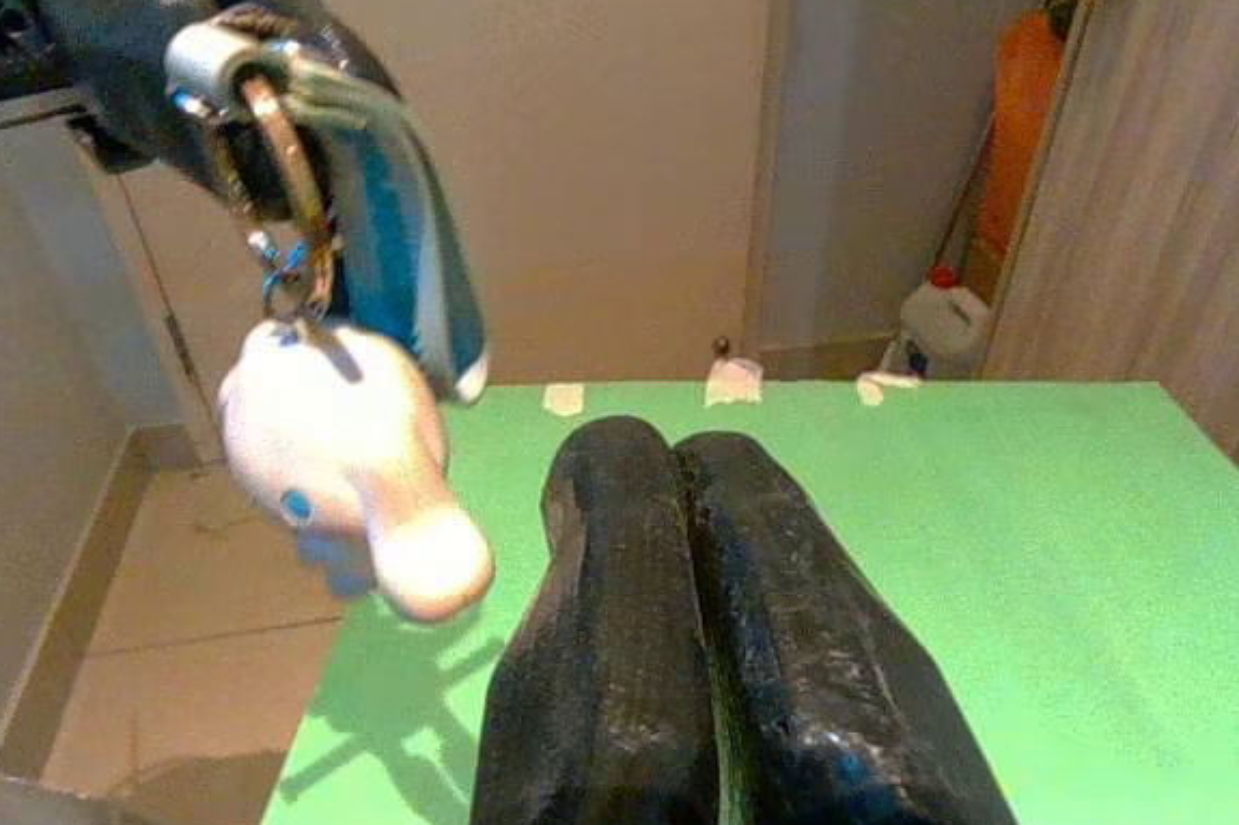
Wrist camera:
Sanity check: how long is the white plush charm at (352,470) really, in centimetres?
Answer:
roughly 4.2 centimeters
